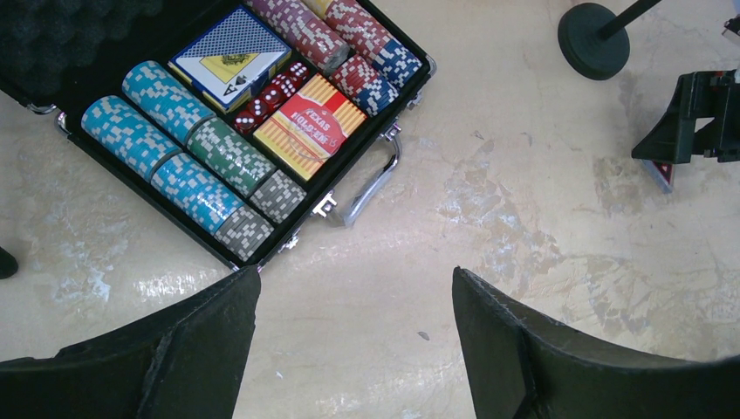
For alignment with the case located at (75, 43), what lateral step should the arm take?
22.3 centimetres to the left

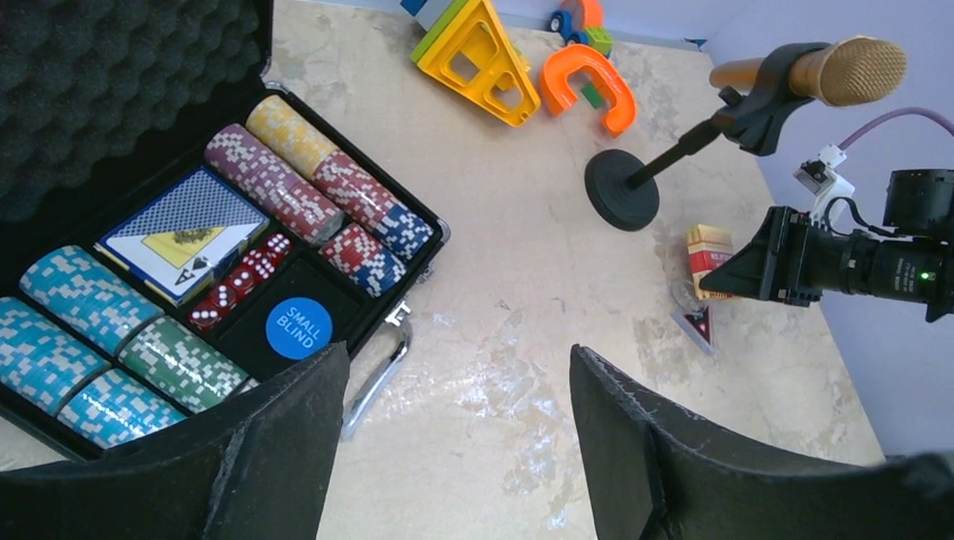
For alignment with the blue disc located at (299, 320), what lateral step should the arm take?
13.8 centimetres to the left

